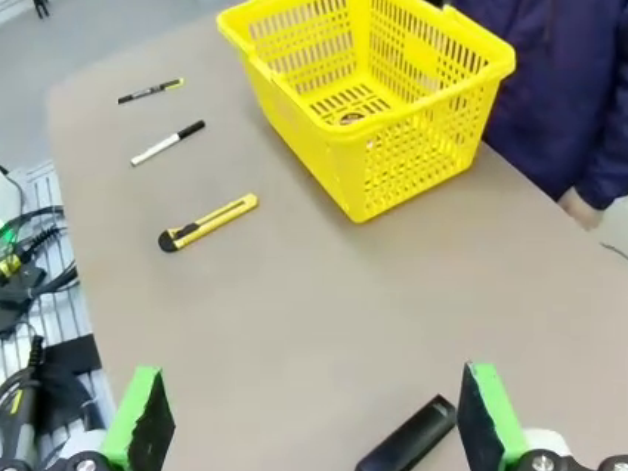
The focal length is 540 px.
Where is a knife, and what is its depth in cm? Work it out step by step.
Position in the image: (207, 222)
Edge pixels: (160, 246), (257, 197)
Span in pixels = sqrt((257 - 160)^2 + (246 - 197)^2) = 109 px
Actual span ≈ 14.8 cm
Distance from the camera = focal length * actual span / span in pixels = 540 * 14.8 / 109 = 73.3 cm
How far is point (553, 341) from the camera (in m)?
0.532
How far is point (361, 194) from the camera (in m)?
0.616
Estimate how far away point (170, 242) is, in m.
0.693
